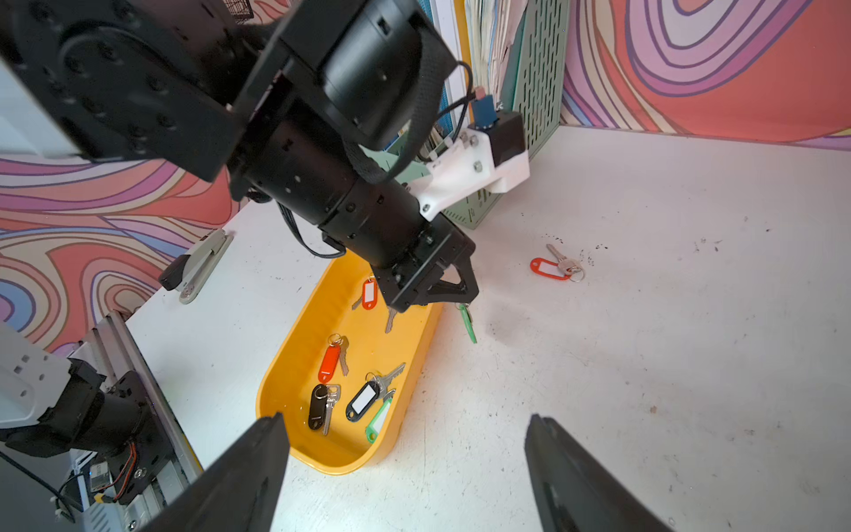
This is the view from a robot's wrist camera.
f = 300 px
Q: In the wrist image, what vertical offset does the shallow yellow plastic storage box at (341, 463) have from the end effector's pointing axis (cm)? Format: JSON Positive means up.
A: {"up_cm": -20.1}
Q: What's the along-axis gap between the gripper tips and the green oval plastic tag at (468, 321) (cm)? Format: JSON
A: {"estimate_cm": 22.6}
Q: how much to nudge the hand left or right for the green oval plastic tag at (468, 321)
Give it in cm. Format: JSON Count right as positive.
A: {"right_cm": 6.5}
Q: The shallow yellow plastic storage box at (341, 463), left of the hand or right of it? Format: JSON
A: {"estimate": "left"}
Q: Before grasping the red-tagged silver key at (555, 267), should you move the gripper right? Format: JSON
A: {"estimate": true}
